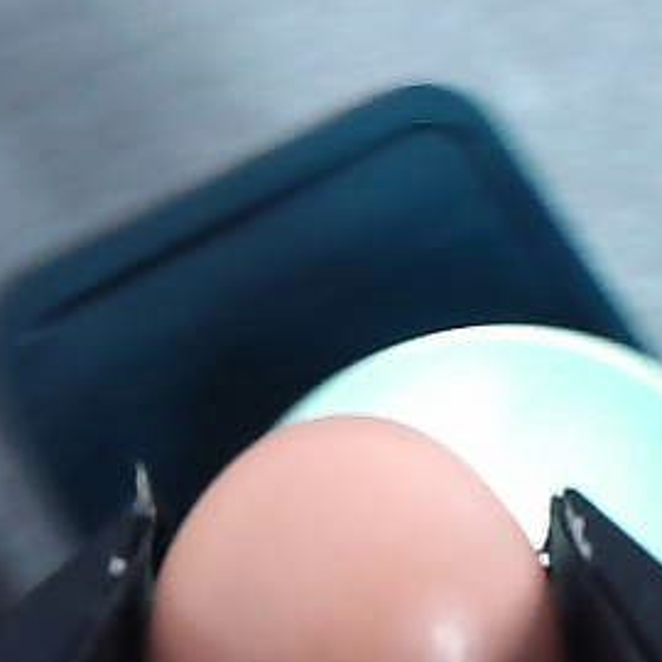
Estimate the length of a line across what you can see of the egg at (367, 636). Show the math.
Actual size ≈ 3.9 cm
Opposite edges: (148, 636), (560, 636)
Size in pixels = 560 - 148 = 412 px
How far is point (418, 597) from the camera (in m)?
0.10
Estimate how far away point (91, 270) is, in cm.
31.4
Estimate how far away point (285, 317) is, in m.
0.32
